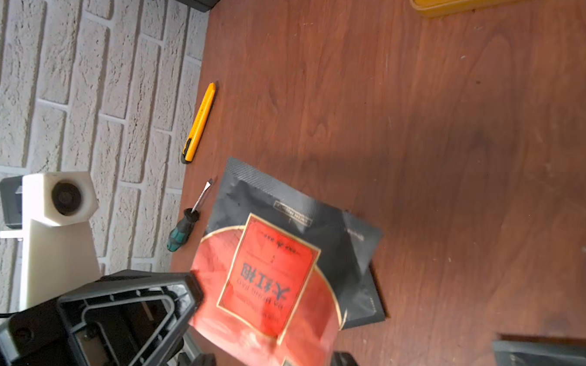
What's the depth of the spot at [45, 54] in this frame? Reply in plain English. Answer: Close to 48.6 cm.
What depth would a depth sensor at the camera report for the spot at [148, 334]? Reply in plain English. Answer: I'd say 15.9 cm.
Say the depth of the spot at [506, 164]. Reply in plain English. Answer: Approximately 16.6 cm.
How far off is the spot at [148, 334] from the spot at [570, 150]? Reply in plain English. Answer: Approximately 23.5 cm.
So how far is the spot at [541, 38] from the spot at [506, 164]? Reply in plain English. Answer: Roughly 6.1 cm in a straight line.
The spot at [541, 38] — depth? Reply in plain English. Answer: 16.4 cm from the camera.
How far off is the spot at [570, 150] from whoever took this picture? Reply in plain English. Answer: Roughly 14.8 cm.
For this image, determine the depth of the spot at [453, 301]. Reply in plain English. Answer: Around 17.3 cm.
